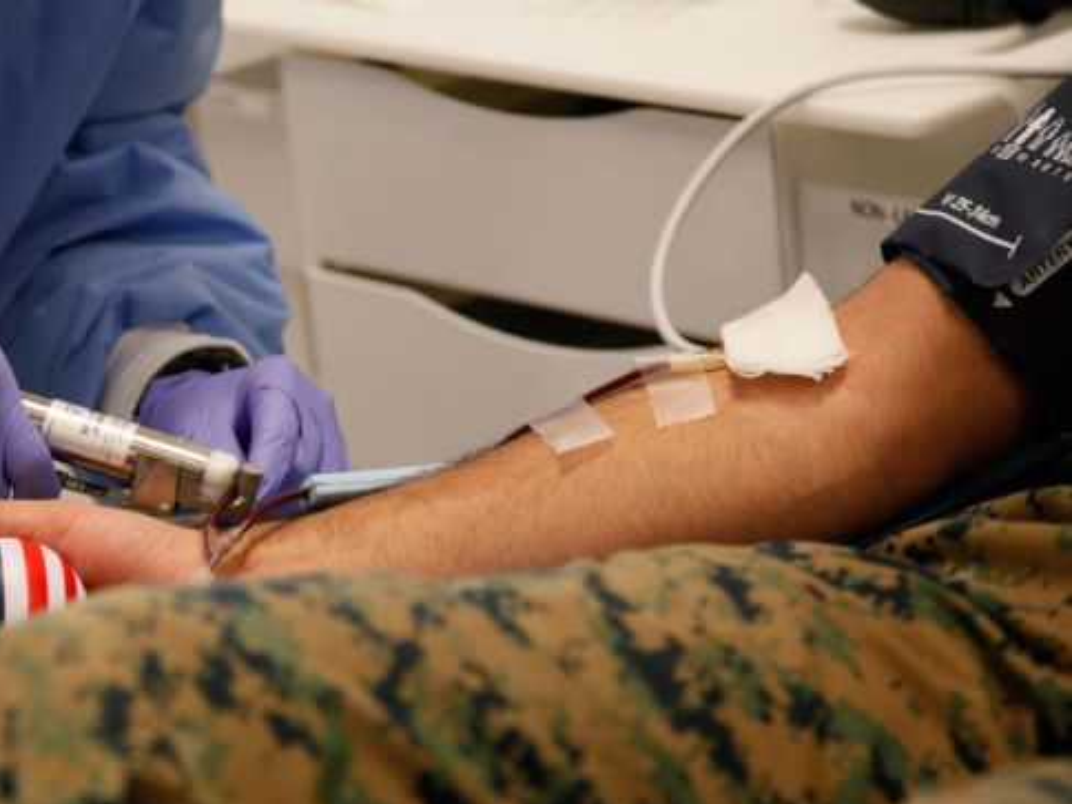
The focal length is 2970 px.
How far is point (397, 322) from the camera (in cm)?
189.4
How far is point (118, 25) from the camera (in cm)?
155.0
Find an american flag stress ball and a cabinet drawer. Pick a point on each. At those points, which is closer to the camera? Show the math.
American flag stress ball: pixel (1, 588), depth ≈ 124.6 cm
Cabinet drawer: pixel (528, 198), depth ≈ 179.6 cm
Depths: 124.6 < 179.6
Closer: american flag stress ball
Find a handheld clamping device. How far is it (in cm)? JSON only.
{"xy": [142, 464], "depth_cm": 136.4}
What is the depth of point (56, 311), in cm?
159.7
